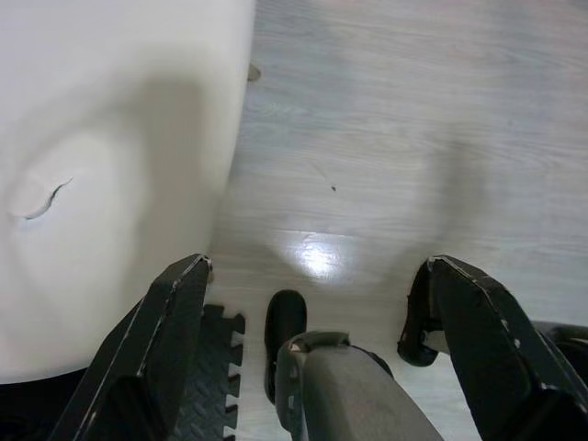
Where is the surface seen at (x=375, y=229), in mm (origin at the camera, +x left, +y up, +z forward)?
(-138, -20, 675)

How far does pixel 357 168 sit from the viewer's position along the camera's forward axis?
0.672m

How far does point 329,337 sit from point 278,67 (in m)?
0.488

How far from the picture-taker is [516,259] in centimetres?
70.5

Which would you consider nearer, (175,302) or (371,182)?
(175,302)

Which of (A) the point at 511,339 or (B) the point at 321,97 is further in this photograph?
(B) the point at 321,97

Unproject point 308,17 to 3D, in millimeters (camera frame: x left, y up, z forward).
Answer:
(-17, 354, 663)

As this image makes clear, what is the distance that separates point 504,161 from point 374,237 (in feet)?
0.951

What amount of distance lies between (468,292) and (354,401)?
0.558ft

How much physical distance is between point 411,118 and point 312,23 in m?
0.244

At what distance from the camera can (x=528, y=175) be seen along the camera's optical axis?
2.322 ft

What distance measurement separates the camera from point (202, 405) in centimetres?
61.3

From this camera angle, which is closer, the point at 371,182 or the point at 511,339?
the point at 511,339

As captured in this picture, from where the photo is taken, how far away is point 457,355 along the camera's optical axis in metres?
0.092

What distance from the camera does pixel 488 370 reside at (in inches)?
3.12

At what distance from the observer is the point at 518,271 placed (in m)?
0.706

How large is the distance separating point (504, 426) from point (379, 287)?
0.615m

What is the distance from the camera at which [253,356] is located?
25.46 inches

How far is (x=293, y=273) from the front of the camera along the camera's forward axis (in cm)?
66.0

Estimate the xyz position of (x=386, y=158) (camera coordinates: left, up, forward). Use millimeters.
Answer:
(-158, 107, 677)

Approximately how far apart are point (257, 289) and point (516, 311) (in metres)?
0.597
